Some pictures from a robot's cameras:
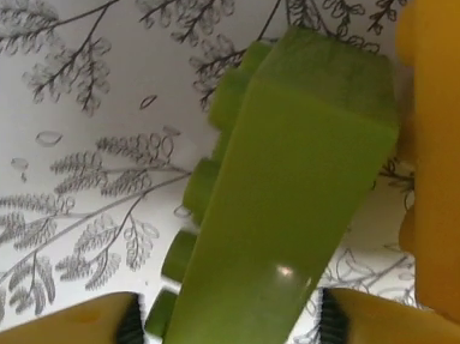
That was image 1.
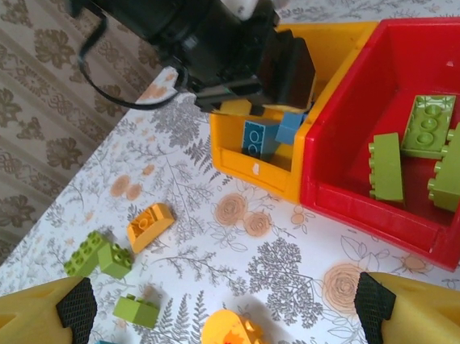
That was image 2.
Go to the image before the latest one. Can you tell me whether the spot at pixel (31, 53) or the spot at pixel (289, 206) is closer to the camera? spot at pixel (289, 206)
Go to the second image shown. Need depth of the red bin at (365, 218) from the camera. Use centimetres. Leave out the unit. 24.2
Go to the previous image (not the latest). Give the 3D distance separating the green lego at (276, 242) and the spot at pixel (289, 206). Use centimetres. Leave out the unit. 0.7
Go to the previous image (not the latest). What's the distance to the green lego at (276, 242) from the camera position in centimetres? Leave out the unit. 6.8
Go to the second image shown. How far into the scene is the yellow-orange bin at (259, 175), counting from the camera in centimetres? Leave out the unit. 31.5
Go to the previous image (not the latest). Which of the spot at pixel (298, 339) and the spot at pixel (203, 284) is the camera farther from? spot at pixel (298, 339)
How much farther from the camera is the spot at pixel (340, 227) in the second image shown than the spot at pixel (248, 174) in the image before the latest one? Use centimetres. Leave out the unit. 22.2
